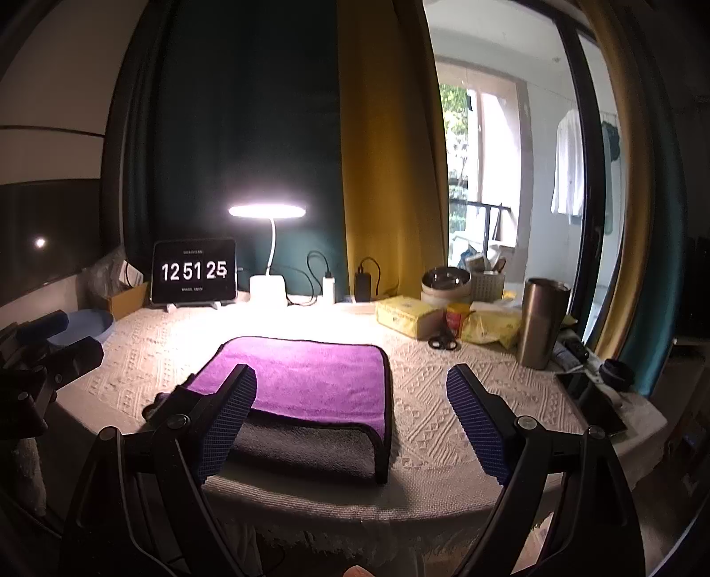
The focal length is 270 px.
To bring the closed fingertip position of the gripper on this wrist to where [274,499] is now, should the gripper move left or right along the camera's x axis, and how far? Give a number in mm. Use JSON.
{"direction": "left", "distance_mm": 72}

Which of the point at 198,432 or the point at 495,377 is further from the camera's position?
the point at 495,377

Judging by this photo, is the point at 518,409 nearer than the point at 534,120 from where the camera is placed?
Yes

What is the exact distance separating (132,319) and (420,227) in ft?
2.50

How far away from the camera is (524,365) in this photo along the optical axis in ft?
1.32

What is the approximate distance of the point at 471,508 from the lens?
176 millimetres

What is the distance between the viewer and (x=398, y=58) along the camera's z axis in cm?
48.7

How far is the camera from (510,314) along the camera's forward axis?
459 mm

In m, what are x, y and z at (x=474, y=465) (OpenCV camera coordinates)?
(0.131, 0.189, 0.228)

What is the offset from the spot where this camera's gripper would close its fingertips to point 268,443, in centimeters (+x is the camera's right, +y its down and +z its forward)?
(-8.6, 12.0, 11.0)

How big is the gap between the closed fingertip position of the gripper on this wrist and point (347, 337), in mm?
421

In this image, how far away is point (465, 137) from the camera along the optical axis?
2.24 m

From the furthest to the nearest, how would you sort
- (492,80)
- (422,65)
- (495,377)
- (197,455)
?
(492,80) → (422,65) → (495,377) → (197,455)

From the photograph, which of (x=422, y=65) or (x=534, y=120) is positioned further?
(x=534, y=120)

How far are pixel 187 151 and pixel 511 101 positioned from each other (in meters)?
2.59

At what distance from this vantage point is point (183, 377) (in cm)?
35.8

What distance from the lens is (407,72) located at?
0.51m

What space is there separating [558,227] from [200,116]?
2.71m

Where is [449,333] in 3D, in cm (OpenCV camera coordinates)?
(20.3, 9.0, 54.2)

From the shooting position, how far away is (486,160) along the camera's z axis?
2.33 meters

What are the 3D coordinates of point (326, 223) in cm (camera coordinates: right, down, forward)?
(-6.4, -16.8, 68.1)

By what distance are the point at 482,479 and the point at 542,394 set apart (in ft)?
0.65

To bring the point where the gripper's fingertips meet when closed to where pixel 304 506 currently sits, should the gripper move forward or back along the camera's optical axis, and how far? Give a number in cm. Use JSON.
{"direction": "forward", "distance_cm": 5.8}

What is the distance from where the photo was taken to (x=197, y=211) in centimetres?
67.1

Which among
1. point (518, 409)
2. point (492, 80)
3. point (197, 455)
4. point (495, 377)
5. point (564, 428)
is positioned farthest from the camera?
point (492, 80)

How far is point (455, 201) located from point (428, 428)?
2482 millimetres

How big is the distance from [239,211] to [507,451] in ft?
1.82
